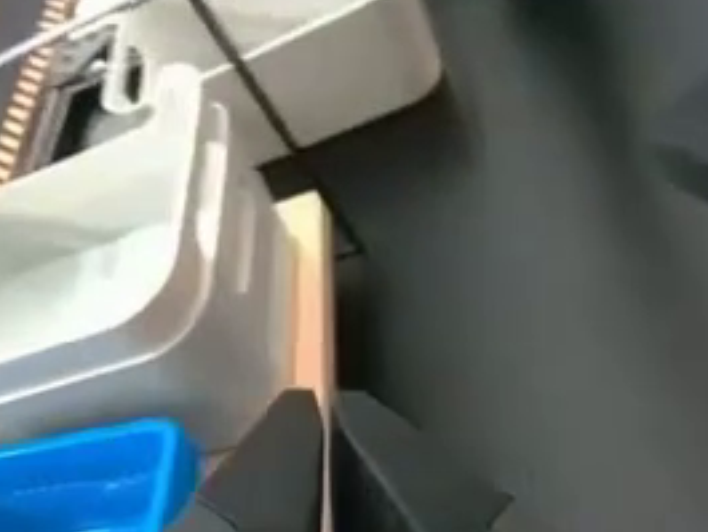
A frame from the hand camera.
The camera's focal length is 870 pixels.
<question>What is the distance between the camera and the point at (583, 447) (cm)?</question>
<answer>I'd estimate 38.6 centimeters.</answer>
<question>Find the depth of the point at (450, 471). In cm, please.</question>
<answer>8.2 centimeters.</answer>
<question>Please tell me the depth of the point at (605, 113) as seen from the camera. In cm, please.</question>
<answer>About 48.8 centimeters from the camera.</answer>
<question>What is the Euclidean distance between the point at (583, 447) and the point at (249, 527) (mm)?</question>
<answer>Somewhere around 340 millimeters.</answer>
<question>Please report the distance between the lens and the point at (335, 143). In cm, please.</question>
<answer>Somewhere near 56.5 centimeters.</answer>
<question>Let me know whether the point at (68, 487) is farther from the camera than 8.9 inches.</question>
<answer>Yep</answer>
